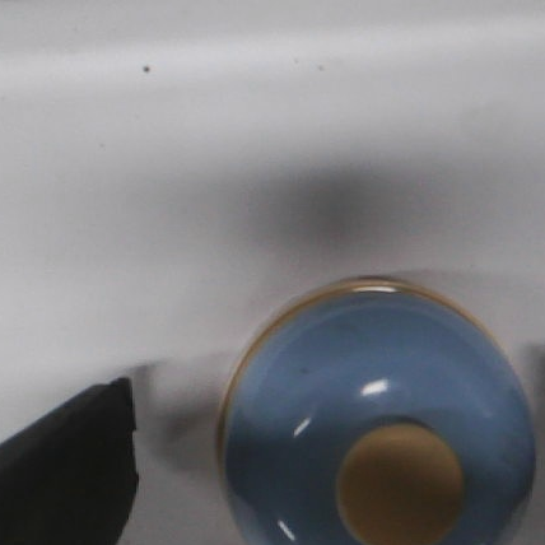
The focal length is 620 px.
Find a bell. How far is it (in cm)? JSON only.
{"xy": [376, 446], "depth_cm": 9.9}
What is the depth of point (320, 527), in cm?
10.3
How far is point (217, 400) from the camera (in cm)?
13.8
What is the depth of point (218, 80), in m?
0.140
